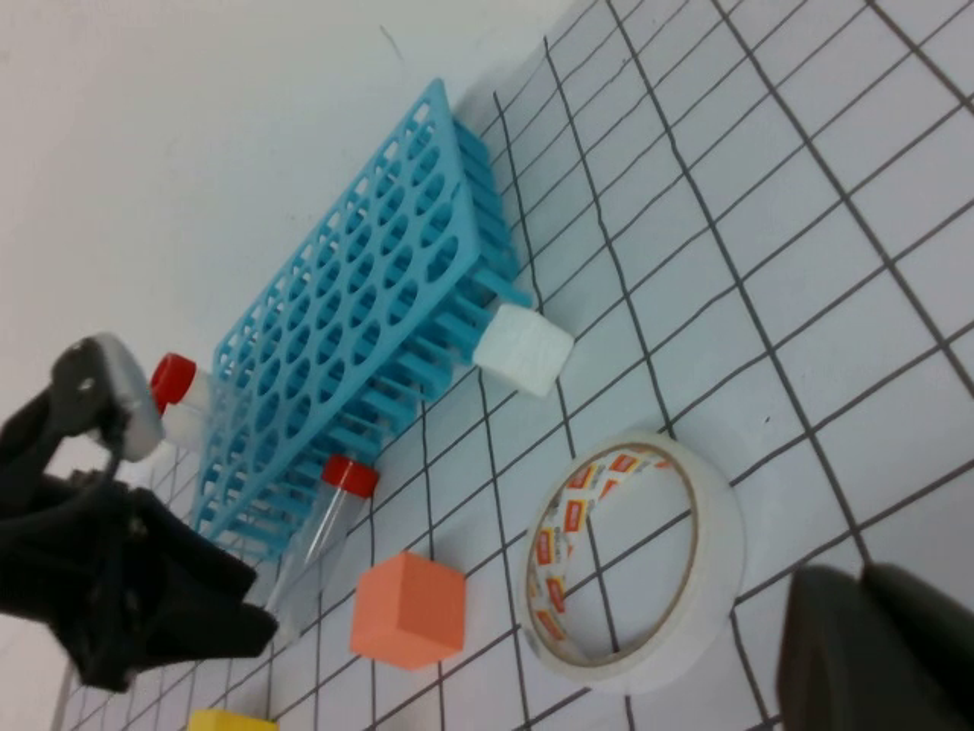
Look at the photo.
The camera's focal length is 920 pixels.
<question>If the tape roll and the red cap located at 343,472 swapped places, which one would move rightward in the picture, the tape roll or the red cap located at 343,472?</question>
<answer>the red cap</answer>
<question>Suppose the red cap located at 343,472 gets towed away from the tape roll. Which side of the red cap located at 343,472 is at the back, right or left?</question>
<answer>right</answer>
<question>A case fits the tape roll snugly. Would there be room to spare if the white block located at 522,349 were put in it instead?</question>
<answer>yes</answer>
